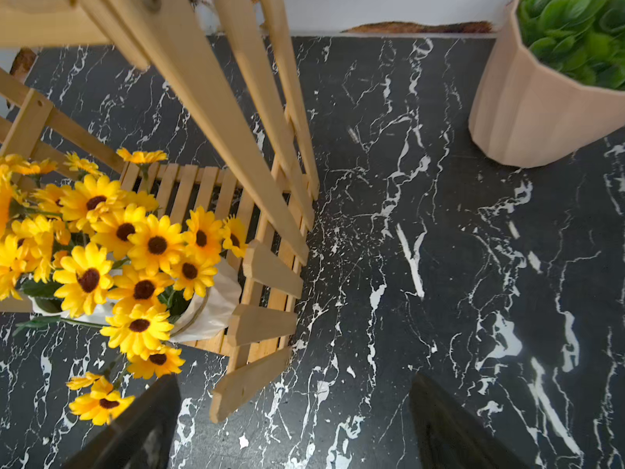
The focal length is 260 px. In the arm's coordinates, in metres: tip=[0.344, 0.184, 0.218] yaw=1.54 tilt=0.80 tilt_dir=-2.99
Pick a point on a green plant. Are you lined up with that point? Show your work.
Green plant: pixel (604, 41)
Going straight down, the gripper lands at: (331, 350)
Gap right in the picture ≈ 0.210 m
Gap up in the picture ≈ 0.204 m
Picture right, in the arm's axes = (cos(yaw), sin(yaw)) = (cos(1.54), sin(1.54)) = (0.031, 1.000)
Picture up, in the arm's axes = (-sin(yaw), cos(yaw)) = (-1.000, 0.031)
Move = gap right × picture right + gap up × picture up = 0.210 × (0.031, 1.000) + 0.204 × (-1.000, 0.031) = (-0.197, 0.216) m
New position = tip + move = (0.344, 0.184) + (-0.197, 0.216) = (0.147, 0.400) m
Distance to move = √((-0.197)² + 0.216²) = 0.292 m
Lined up (within 0.02 m)? 0.292 ≥ 0.02, so no
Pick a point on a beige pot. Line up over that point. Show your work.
Beige pot: pixel (536, 116)
Going straight down, the gripper lands at: (331, 350)
Gap right in the picture ≈ 0.185 m
Gap up in the picture ≈ 0.180 m
Picture right, in the arm's axes = (cos(yaw), sin(yaw)) = (cos(1.54), sin(1.54)) = (0.031, 1.000)
Picture up, in the arm's axes = (-sin(yaw), cos(yaw)) = (-1.000, 0.031)
Move = gap right × picture right + gap up × picture up = 0.185 × (0.031, 1.000) + 0.180 × (-1.000, 0.031) = (-0.174, 0.191) m
New position = tip + move = (0.344, 0.184) + (-0.174, 0.191) = (0.170, 0.375) m
Distance to move = √((-0.174)² + 0.191²) = 0.258 m
Lined up before the move (within 0.02 m)? 0.258 ≥ 0.02, so no
